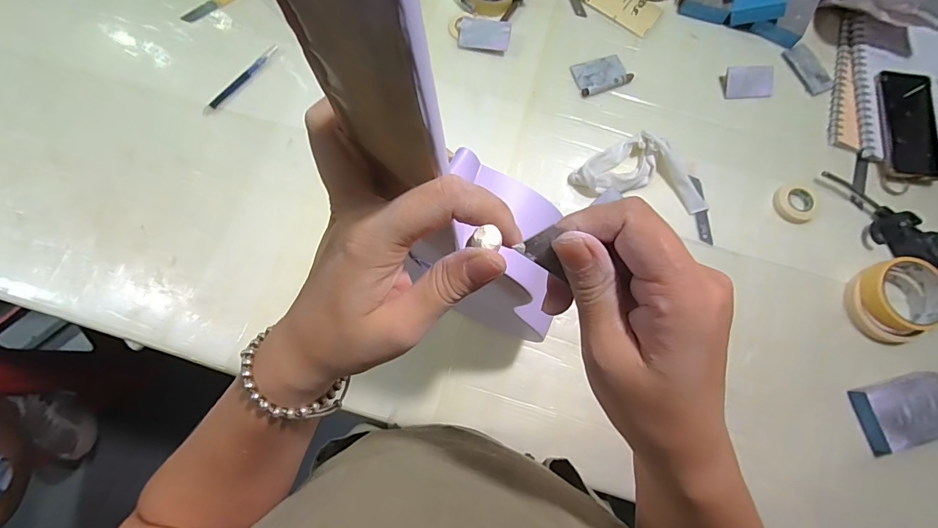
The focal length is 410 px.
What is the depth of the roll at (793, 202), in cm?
55.5
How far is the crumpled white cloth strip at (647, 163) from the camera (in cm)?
55.3
